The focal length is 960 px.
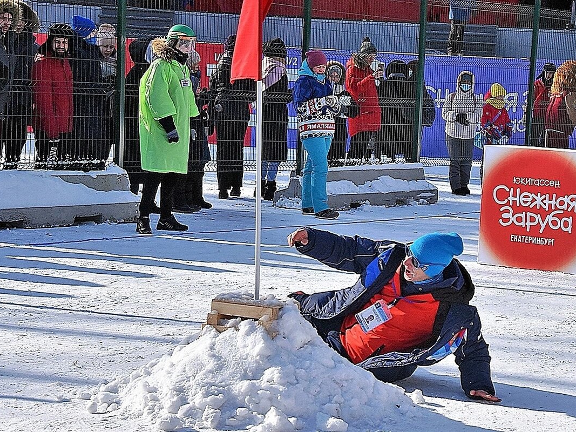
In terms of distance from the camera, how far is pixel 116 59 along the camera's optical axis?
10.5 m

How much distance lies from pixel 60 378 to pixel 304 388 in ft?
4.57

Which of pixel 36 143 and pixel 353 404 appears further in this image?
pixel 36 143

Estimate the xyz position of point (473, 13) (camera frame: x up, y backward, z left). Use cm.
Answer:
(381, -1810, -349)

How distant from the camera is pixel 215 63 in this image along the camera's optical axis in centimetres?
1154

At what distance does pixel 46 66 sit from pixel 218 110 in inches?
91.3

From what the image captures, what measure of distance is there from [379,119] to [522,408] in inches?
327

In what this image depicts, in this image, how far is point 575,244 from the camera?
8.02m

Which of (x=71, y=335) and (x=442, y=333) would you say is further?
(x=71, y=335)

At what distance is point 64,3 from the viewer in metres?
12.5

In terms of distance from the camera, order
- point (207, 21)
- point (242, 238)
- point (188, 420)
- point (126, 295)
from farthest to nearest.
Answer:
1. point (207, 21)
2. point (242, 238)
3. point (126, 295)
4. point (188, 420)

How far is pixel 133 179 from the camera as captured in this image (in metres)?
11.1

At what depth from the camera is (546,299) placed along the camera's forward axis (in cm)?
706

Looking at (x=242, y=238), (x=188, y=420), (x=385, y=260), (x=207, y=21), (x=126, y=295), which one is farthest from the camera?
(x=207, y=21)

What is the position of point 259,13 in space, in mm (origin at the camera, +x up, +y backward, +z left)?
(966, -4600, 137)

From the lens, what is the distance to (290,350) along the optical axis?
4.26 meters

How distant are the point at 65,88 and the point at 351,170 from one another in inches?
152

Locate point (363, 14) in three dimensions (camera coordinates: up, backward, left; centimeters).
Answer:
(369, -1764, -138)

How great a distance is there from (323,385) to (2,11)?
679 centimetres

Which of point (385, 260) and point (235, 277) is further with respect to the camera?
point (235, 277)

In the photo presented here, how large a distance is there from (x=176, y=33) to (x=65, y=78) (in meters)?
1.62

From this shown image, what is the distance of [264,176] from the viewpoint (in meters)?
12.3

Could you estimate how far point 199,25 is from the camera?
13173 mm
